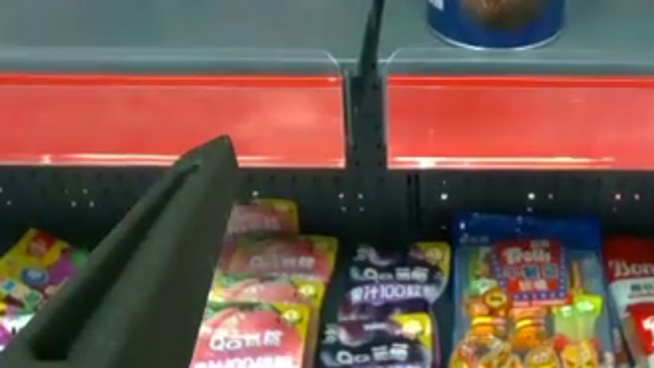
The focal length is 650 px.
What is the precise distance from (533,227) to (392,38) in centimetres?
45.2

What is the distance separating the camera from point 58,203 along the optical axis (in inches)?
32.13

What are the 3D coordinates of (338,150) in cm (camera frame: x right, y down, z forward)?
(0.7, -1.4, 27.8)

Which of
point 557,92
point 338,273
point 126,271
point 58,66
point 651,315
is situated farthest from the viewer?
point 338,273

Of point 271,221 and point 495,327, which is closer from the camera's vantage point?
point 495,327

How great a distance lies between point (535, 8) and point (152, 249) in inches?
8.21

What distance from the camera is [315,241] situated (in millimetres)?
725

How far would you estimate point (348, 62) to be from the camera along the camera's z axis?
277mm

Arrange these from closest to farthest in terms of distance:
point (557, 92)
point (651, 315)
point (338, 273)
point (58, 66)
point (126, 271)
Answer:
point (126, 271)
point (557, 92)
point (58, 66)
point (651, 315)
point (338, 273)

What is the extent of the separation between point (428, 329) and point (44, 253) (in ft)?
1.479

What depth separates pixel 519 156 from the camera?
0.858ft

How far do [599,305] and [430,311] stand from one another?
0.551ft

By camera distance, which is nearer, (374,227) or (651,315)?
(651,315)

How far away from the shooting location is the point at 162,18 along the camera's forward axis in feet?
1.057

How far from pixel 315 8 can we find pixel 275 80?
0.203 ft

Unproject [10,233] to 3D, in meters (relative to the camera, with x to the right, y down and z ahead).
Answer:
(-0.361, 0.059, 0.837)

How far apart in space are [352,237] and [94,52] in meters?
0.477

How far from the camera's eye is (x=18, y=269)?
31.07 inches

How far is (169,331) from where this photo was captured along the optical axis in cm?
9.8

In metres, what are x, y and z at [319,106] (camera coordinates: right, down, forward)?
(-0.002, -0.032, 0.274)

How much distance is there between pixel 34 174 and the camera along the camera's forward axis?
0.803 m

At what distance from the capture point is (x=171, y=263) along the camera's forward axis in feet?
0.327

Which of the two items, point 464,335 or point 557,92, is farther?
point 464,335
